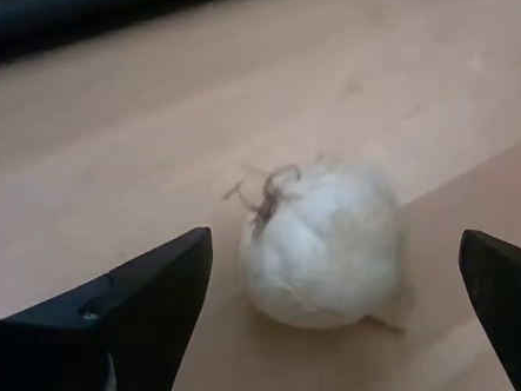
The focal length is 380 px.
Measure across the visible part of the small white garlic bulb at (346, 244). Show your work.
Actual size ≈ 4.3 cm
Edges: (244, 244), (401, 244)
Size in pixels = 401 − 244 = 157 px
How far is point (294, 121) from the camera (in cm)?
13.8
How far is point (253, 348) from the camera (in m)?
0.118
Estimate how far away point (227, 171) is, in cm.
12.9
